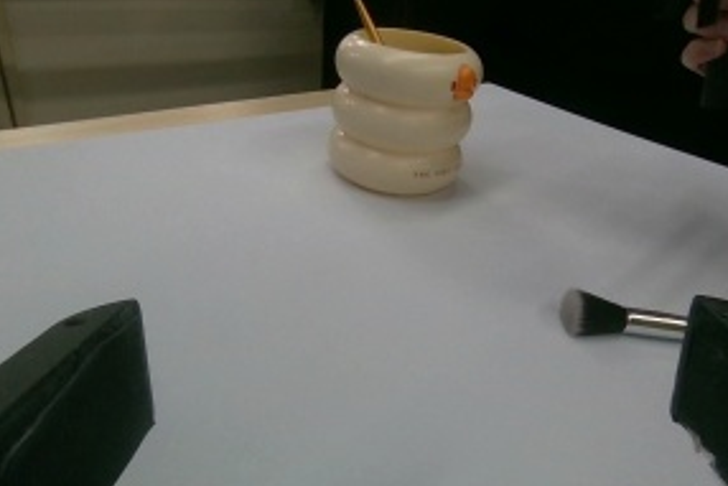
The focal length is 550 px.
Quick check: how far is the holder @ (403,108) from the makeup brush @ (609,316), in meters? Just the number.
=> 0.183
